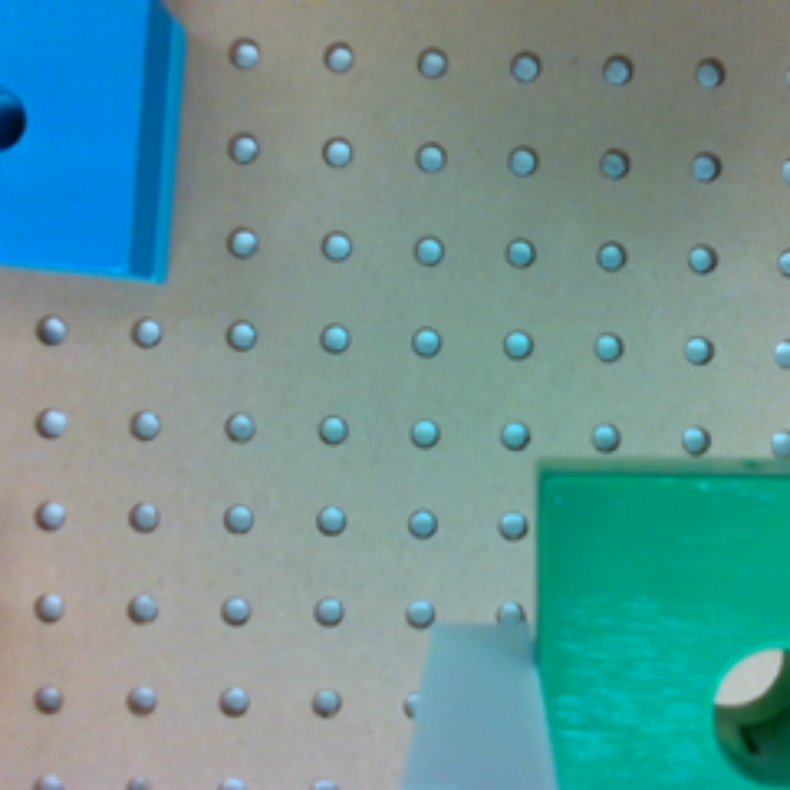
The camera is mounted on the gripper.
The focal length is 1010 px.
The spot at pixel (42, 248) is 3 cm above the work surface.
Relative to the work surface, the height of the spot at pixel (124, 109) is 3 cm.
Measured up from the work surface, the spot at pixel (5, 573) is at 0 cm.
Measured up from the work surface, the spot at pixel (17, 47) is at 3 cm.
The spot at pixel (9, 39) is 3 cm above the work surface.
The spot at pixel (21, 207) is 3 cm above the work surface.
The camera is 28 cm above the work surface.
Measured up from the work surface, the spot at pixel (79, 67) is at 3 cm.
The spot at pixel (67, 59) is 3 cm above the work surface.
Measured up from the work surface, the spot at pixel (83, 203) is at 3 cm.
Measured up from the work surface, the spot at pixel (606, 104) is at 0 cm.
